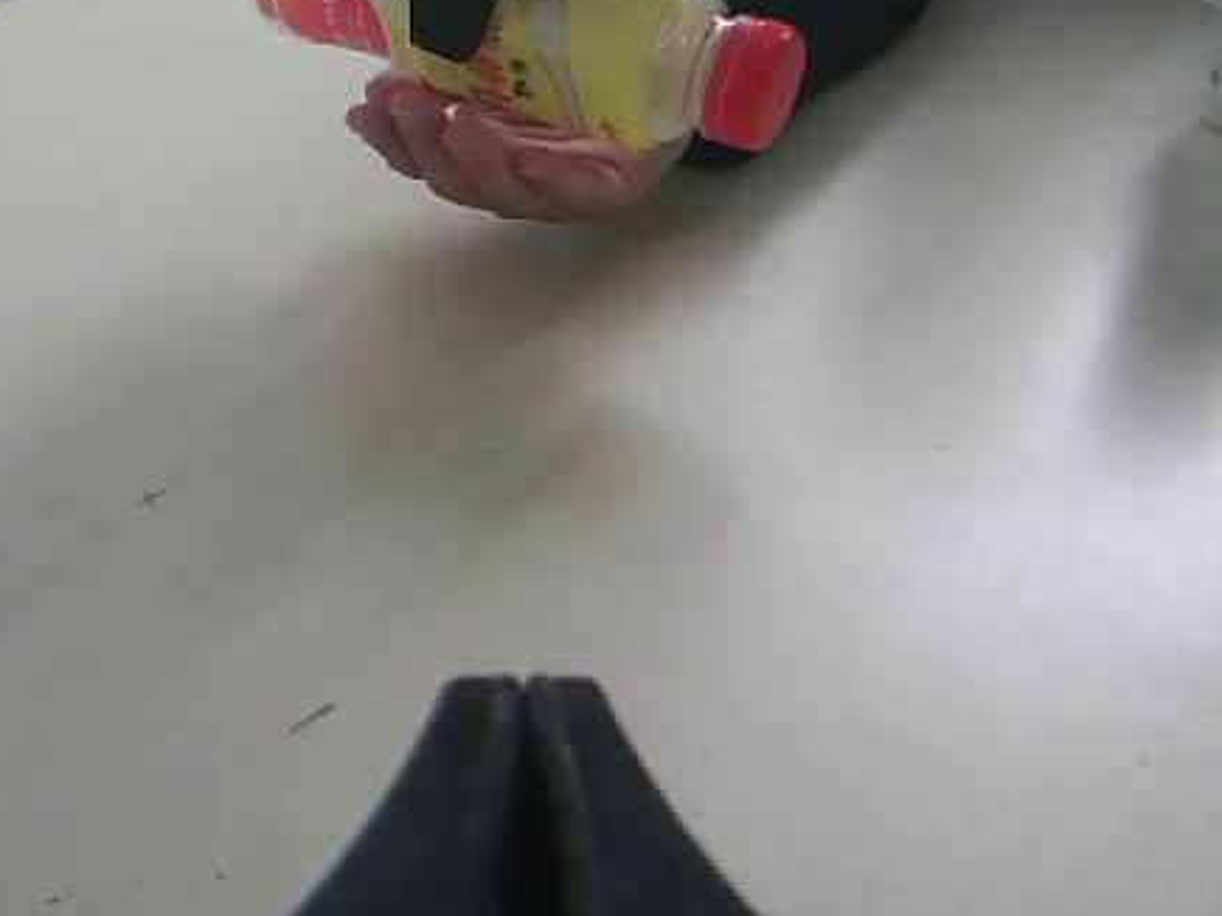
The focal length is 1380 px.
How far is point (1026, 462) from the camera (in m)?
0.418
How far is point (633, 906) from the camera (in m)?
0.081
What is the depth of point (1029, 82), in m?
0.633
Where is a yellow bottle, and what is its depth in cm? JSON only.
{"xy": [616, 40], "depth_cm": 39.0}
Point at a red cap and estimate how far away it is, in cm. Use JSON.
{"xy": [754, 88], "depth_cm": 38.7}
